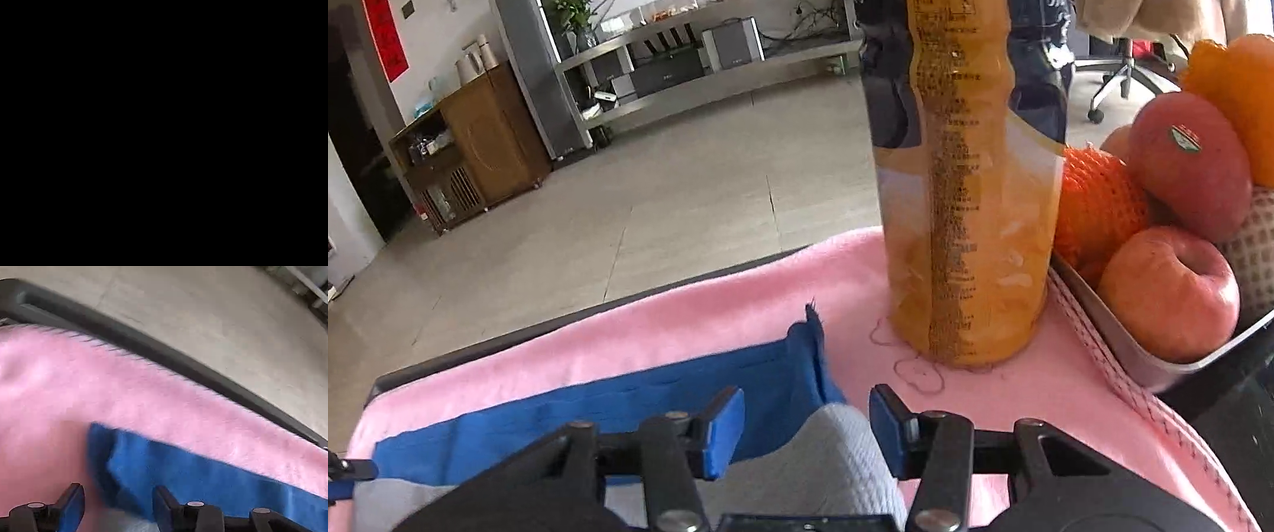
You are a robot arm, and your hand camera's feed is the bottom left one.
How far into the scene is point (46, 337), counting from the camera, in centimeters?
approx. 18.3 cm
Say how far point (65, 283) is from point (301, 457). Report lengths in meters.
approx. 0.820 m
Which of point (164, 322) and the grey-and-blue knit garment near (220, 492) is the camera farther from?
point (164, 322)
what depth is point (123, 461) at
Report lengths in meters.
approx. 0.152 m
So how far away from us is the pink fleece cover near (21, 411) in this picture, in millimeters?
approx. 152 mm
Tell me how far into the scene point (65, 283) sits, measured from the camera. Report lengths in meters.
approx. 0.834 m
